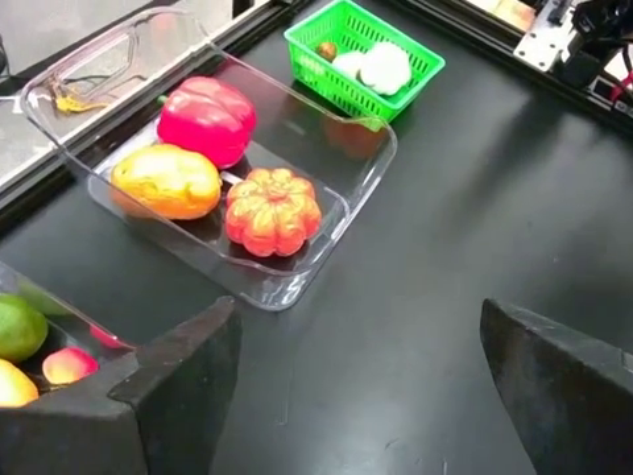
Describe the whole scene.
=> A clear plastic tray on a black surface holds a red pepper, a yellow-orange fruit and an orange pumpkin. Behind it is a green basket with white items and a small brown one, and at the lower left another container holds more colorful fruit. Two dark gripper jaws extend in from the bottom of the view.
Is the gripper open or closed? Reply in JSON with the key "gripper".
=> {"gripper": "open"}
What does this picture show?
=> A gripper's dark jaws reach over a black surface holding clear containers of toy-like fruit and vegetables and a small green basket.
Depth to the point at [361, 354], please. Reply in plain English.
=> I'd say 36.3 cm.
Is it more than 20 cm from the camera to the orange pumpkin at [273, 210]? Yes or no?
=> yes
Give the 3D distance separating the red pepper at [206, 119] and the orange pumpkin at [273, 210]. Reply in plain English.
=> Straight line: 10.4 cm.
